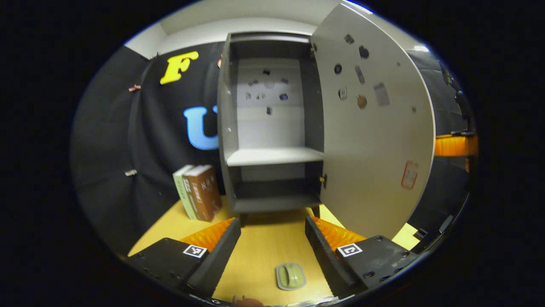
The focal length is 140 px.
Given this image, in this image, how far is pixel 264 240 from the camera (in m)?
0.411

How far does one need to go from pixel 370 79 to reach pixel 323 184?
0.407 metres

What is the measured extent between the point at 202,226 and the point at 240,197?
9.64 inches

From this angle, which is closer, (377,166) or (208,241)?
(208,241)

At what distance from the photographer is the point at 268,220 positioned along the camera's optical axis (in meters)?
0.537

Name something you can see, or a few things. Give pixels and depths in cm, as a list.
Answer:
- table (264, 247): 37.5 cm
- open cabinet (272, 127): 71.6 cm

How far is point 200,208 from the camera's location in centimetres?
49.1

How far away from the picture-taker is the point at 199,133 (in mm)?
800

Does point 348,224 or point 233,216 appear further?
point 233,216

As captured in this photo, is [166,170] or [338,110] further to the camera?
[166,170]

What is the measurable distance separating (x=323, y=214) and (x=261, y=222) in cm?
29.0

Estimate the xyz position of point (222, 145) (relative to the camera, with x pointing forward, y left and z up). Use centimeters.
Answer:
(42.3, 16.1, 3.7)

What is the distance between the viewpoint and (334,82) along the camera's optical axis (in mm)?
332

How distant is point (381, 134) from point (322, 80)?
324 millimetres

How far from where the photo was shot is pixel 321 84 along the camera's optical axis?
0.412 m

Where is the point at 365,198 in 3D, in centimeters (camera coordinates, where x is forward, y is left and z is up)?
(24.5, -21.7, -11.2)

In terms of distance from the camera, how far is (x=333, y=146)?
1.288 feet

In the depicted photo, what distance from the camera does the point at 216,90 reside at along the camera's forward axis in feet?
2.557
